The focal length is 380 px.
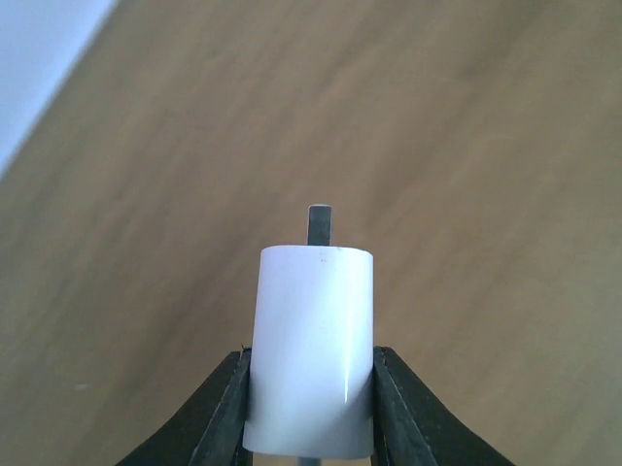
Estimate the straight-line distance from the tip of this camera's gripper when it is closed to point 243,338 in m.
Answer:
0.128

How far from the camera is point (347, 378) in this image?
7.5 centimetres

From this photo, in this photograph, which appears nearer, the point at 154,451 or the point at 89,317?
the point at 154,451

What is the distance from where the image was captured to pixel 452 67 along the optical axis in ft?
0.678

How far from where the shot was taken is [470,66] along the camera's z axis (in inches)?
8.00

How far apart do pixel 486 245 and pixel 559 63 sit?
0.099m

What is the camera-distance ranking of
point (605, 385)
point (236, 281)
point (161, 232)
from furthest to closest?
point (161, 232) > point (236, 281) > point (605, 385)

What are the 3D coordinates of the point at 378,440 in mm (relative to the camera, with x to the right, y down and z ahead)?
(15, 46, 85)

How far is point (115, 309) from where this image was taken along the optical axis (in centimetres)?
25.0

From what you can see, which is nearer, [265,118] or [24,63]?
[265,118]

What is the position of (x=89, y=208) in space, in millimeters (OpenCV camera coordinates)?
(-160, -21, 276)

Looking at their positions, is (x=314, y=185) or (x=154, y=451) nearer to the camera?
(x=154, y=451)

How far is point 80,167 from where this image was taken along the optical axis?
11.35 inches

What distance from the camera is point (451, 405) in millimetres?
174

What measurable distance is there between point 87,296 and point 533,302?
0.882 feet

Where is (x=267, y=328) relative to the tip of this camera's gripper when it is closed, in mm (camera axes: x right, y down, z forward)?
(-10, -15, -15)

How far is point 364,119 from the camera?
0.218 metres

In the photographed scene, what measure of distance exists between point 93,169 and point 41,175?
0.056 meters

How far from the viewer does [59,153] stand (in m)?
0.299

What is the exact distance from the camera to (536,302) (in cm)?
17.1

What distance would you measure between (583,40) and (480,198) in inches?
3.68

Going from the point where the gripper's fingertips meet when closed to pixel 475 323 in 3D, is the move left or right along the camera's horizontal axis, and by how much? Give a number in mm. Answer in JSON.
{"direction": "right", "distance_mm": 77}

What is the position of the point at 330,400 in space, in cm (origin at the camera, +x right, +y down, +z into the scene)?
(0.4, 3.1, 7.3)

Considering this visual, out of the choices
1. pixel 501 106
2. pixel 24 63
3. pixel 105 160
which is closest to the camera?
pixel 501 106

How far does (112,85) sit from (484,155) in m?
0.274

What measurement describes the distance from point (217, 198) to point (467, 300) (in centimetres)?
15.6

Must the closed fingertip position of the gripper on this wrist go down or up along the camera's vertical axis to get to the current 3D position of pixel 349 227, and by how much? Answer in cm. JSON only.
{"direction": "up", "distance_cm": 3.9}
